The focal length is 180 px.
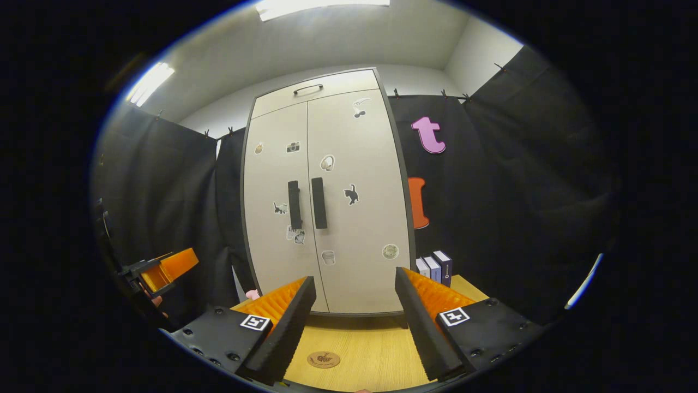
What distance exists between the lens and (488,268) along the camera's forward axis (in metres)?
0.782

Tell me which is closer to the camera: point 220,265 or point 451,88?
point 220,265

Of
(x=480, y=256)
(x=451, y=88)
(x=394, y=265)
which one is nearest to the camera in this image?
(x=394, y=265)

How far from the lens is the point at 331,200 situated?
18.19 inches

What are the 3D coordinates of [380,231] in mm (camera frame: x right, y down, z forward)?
(80, 90, 441)

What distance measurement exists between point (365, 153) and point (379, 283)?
41.6cm

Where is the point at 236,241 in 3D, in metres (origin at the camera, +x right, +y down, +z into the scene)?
(-0.739, 0.301, 0.930)

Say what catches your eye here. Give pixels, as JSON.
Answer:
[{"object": "round brown coaster", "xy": [323, 359]}, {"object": "table", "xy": [375, 350]}]

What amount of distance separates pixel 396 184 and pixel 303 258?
1.161 feet

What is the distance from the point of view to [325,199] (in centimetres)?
46.3

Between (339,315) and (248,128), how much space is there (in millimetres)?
844

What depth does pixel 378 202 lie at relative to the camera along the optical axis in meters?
0.447

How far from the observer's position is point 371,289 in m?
0.436

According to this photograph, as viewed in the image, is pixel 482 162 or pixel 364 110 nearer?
pixel 364 110

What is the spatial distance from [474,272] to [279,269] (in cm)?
110.6

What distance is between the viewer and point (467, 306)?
0.063 metres

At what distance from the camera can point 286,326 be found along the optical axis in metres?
0.068

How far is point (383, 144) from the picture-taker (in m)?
0.460
